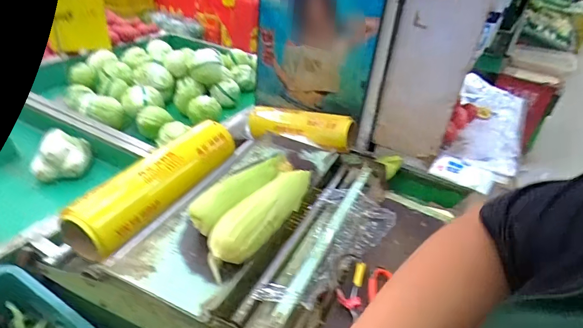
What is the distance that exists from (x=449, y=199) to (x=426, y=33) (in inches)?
18.80

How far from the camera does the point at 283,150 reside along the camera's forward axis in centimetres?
81.3

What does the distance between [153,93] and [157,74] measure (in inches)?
3.46

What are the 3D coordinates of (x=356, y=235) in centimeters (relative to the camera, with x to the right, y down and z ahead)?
(11.1, 12.2, 64.3)

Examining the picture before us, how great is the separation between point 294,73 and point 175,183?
0.564 metres

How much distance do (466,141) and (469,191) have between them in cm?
16.5

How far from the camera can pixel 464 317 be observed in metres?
0.294

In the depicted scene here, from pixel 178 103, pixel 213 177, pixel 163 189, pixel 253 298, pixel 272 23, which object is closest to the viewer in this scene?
pixel 253 298

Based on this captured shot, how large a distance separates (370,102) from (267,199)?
634 millimetres

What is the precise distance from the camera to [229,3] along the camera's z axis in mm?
2679

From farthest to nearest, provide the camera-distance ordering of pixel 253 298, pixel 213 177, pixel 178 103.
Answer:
pixel 178 103 → pixel 213 177 → pixel 253 298

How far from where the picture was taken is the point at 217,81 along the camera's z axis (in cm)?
144.0

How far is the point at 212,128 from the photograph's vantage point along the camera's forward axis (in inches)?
30.51

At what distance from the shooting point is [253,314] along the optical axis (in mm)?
495

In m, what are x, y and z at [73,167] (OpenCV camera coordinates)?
(-0.618, 0.011, 1.072)

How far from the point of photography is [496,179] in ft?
3.637

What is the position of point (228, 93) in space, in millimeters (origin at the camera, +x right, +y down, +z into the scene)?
(-239, -268, 1429)

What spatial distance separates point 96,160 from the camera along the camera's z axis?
1.118 meters

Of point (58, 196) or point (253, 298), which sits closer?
point (253, 298)

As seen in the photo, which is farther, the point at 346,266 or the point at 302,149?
the point at 302,149

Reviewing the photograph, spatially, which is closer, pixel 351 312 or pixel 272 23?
pixel 351 312

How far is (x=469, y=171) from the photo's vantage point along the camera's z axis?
3.664 ft

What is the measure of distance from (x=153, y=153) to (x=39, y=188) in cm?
32.5
